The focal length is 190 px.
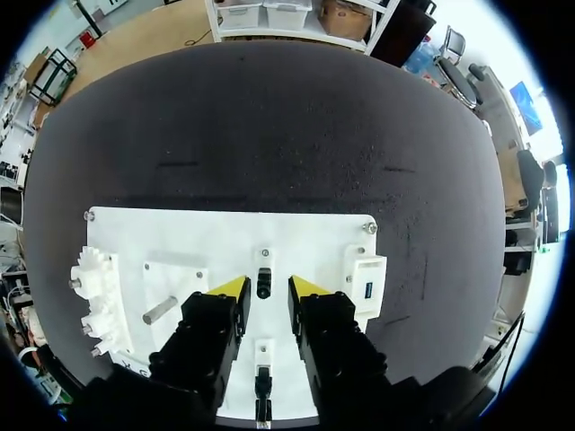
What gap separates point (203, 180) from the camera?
15.0cm

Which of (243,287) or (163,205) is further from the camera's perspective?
(163,205)

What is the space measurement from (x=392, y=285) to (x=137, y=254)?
24.1 centimetres

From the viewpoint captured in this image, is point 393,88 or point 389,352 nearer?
point 389,352

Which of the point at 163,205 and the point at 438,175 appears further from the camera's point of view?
the point at 438,175

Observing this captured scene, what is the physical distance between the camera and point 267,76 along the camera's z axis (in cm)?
16.4

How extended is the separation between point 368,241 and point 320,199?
0.179 ft

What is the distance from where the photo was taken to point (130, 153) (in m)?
0.148

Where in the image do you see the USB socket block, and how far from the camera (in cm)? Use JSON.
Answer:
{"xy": [366, 285], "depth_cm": 12.1}

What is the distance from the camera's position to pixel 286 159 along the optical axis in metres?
0.156

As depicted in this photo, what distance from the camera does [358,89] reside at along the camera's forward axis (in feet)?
0.557

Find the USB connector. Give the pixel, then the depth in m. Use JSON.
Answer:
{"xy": [263, 283], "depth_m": 0.108}

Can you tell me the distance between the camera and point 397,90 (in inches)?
6.90

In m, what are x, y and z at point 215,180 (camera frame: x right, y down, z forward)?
(-0.051, -0.024, 0.151)

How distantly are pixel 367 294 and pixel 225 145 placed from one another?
0.167m

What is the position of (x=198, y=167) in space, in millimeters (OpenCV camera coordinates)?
(-68, -37, 151)

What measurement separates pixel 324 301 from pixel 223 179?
11.9cm

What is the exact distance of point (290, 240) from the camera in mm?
142

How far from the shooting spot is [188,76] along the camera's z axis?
159 mm
